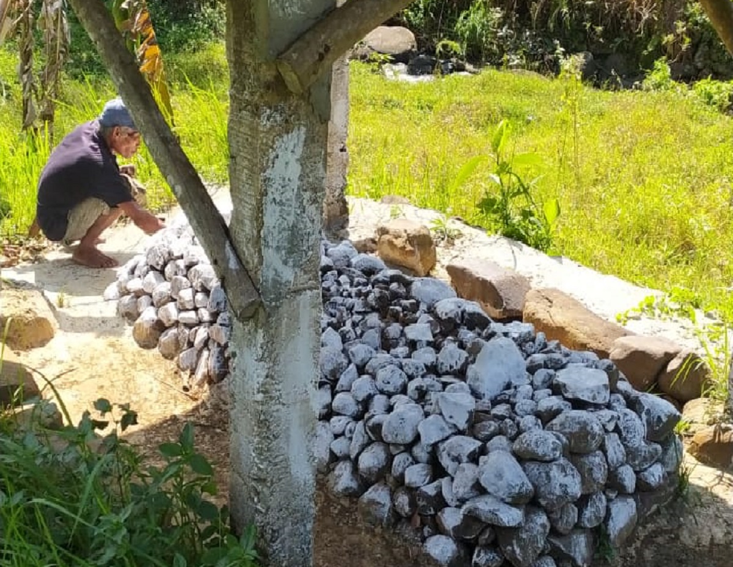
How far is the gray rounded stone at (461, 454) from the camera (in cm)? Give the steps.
Opposite edges: (442, 467), (480, 441)
True size ≈ 16.4 cm
Size in pixels = sqrt((480 - 442)^2 + (467 - 441)^2) = 46 px
Focal length ≈ 850 px
Depth = focal length * true size / size in pixels = 850 * 16.4 / 46 = 303.0 cm
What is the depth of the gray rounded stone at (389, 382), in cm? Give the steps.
Opposite edges: (375, 380), (407, 380)
True size ≈ 13.0 cm
Size in pixels = 407 - 375 = 32 px
Depth = focal length * true size / size in pixels = 850 * 13.0 / 32 = 345.3 cm
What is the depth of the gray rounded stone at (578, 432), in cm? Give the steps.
Opposite edges: (546, 428), (603, 428)
True size ≈ 20.4 cm
Size in pixels = 603 - 546 = 57 px
Depth = focal length * true size / size in pixels = 850 * 20.4 / 57 = 304.2 cm
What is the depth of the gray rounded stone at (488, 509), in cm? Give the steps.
Opposite edges: (466, 501), (523, 524)
True size ≈ 20.7 cm
Size in pixels = sqrt((523 - 466)^2 + (524 - 501)^2) = 61 px
Depth = focal length * true size / size in pixels = 850 * 20.7 / 61 = 288.4 cm
